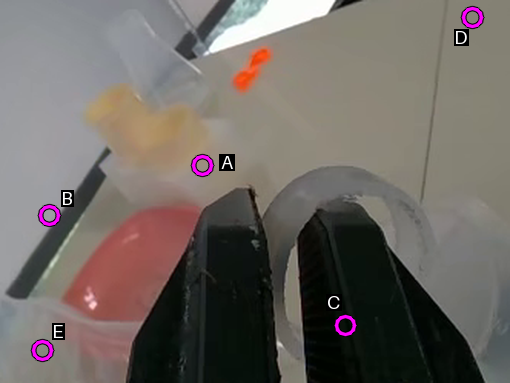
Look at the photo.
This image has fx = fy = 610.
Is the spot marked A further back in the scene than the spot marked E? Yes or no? Yes.
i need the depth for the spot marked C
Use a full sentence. The range from the camera to the spot marked C is 6.7 cm.
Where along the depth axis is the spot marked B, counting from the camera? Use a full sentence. The camera sees the spot marked B at a depth of 77.4 cm.
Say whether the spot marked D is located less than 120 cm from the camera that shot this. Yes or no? Yes.
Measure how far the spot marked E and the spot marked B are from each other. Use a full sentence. distance from the spot marked E to the spot marked B is roughly 39.5 cm
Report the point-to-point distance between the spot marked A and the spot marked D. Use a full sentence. Taking depth into account, the spot marked A and the spot marked D are 27.5 cm apart.
